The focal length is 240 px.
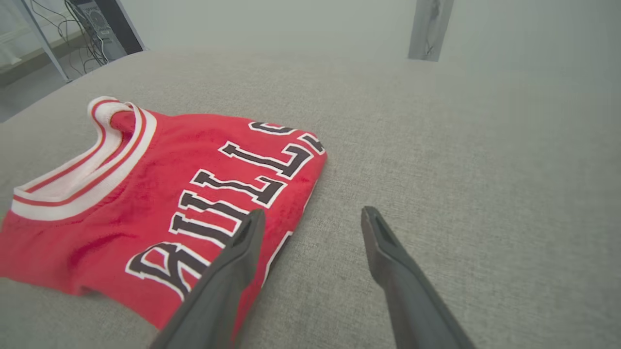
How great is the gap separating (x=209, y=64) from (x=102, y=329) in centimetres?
36.4

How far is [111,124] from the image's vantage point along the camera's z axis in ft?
0.631

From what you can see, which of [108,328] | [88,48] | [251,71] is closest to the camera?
[108,328]

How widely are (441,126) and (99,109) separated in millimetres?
284

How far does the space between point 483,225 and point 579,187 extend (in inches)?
3.16

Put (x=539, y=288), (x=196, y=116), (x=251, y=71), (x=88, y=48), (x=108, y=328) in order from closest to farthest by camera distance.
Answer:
(x=539, y=288), (x=108, y=328), (x=196, y=116), (x=251, y=71), (x=88, y=48)

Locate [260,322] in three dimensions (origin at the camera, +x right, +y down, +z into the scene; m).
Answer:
(-0.027, 0.069, 0.128)

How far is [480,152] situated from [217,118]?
0.672 ft

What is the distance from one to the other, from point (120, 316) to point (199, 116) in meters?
0.150

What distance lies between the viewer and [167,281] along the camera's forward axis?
11.4 cm

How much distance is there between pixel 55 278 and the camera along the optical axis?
14.0 centimetres

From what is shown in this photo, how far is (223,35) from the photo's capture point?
72.7cm

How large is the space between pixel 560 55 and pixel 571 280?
0.576m

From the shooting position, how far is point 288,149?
0.541 feet

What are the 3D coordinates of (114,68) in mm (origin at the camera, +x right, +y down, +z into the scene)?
(-377, -244, 445)

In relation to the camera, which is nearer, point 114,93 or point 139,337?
point 139,337

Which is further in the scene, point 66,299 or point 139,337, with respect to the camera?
point 66,299

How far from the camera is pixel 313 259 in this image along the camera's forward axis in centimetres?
14.4

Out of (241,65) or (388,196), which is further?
(241,65)

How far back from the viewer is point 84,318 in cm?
14.7

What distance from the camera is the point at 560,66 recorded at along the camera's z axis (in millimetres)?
453

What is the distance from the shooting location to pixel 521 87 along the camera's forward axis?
0.780 feet

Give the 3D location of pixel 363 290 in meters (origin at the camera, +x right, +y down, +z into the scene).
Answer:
(0.029, 0.052, 0.130)
